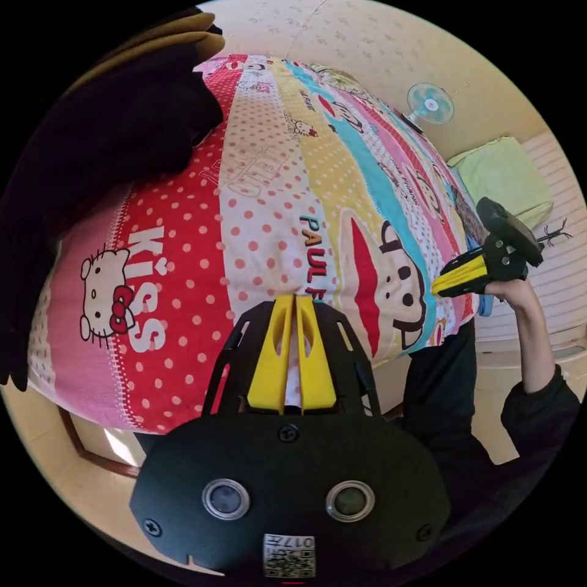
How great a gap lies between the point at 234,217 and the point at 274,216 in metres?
0.045

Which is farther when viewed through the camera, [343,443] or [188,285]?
[188,285]

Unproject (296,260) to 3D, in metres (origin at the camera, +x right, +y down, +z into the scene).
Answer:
(-0.001, -0.041, 0.180)

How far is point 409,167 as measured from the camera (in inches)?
16.86

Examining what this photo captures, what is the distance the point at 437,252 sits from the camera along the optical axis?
34.4 centimetres

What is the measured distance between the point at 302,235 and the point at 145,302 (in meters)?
0.175

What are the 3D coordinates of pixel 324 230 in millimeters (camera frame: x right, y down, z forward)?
(35, -87, 206)

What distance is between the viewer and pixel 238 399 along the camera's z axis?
60 mm

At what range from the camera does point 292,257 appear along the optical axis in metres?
0.179

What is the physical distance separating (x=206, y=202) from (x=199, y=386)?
0.186 metres

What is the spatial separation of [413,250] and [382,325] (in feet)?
0.602

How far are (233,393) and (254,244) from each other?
0.458ft

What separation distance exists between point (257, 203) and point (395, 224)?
0.262 meters

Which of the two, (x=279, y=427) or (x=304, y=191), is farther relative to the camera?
(x=304, y=191)

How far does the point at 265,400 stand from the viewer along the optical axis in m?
0.061

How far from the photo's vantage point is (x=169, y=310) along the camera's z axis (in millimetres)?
128

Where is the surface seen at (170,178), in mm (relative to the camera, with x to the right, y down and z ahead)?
(-155, -149, 145)

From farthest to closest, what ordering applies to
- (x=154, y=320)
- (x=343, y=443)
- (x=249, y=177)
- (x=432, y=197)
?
(x=432, y=197), (x=249, y=177), (x=154, y=320), (x=343, y=443)

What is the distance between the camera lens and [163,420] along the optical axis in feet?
0.373

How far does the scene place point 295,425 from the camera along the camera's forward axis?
4.8cm

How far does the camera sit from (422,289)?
26.7 cm

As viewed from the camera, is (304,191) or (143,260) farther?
(304,191)

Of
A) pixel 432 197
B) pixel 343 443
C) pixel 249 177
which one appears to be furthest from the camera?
pixel 432 197
